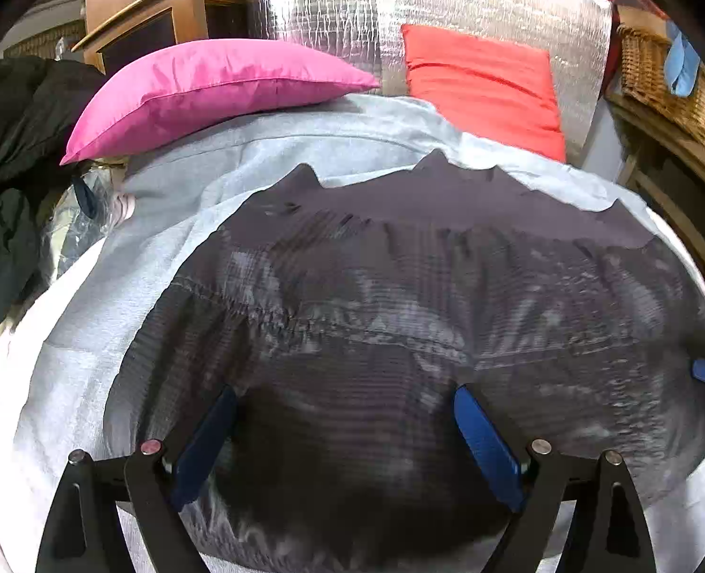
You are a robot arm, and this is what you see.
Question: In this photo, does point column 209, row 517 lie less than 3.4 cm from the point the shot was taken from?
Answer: no

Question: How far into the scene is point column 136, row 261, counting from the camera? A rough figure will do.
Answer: about 26 cm

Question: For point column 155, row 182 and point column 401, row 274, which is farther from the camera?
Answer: point column 155, row 182

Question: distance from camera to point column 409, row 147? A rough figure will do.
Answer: about 36 cm

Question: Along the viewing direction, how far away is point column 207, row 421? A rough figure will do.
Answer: about 8 cm

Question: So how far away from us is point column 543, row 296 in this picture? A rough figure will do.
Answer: about 14 cm

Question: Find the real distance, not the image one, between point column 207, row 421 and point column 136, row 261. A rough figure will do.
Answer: about 28 cm

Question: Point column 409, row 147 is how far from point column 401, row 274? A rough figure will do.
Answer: about 28 cm

